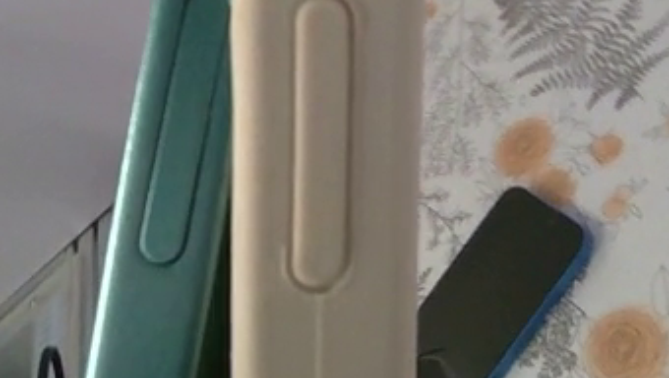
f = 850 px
Estimate how far from the lens the cream phone case located at 337,24 is. Give it in inches.
Answer: 2.0
Estimate how far from the lens the surface at 46,280 is. Give it in inches.
Answer: 33.0
Estimate how far from the lens the surface at 618,333 is. Give it in inches.
Answer: 16.4
Estimate how far from the lens the surface at 583,65 is. Give it in inches.
Answer: 20.0
Estimate how far from the lens the surface at 75,174 is. Give it in inches.
Answer: 30.8
Estimate how far from the lens the surface at 343,22 is. Give it in inches.
Answer: 2.0
camera to the surface at 514,195 distance pls
Give it in inches.
Answer: 19.2
